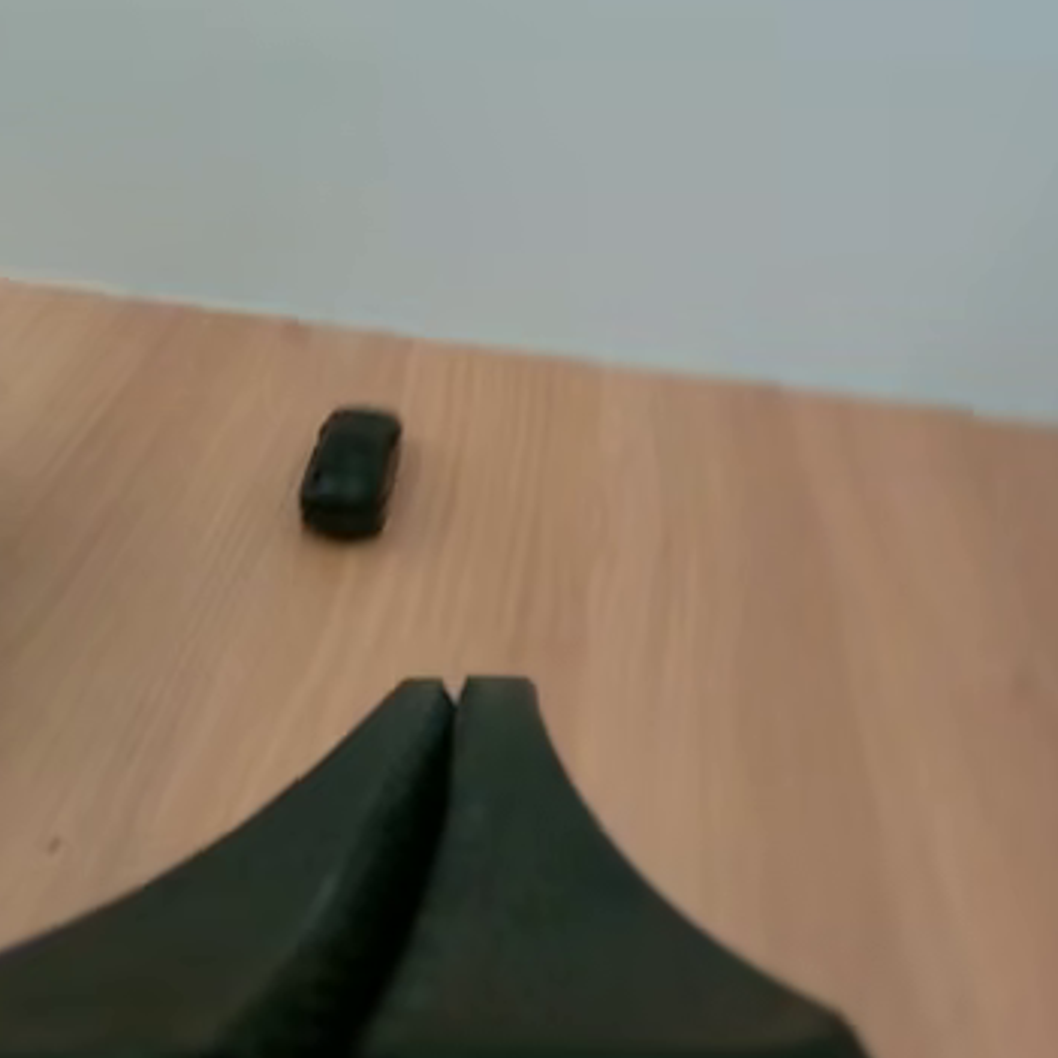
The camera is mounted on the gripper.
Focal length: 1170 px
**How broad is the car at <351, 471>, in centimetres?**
about 2.9 centimetres

